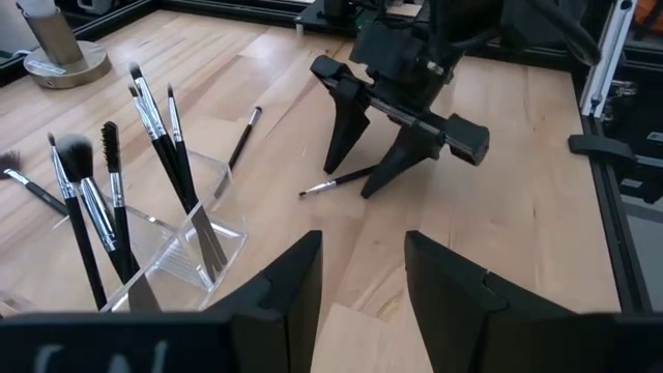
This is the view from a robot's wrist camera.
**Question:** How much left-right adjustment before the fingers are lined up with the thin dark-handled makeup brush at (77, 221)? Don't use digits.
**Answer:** Left one hundred sixty-two millimetres.

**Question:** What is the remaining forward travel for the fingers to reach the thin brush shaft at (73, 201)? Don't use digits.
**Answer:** Eighty-two millimetres.

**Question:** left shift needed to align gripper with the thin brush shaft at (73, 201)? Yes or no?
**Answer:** Yes.

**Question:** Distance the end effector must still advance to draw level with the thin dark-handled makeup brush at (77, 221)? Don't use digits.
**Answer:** Eighty millimetres.

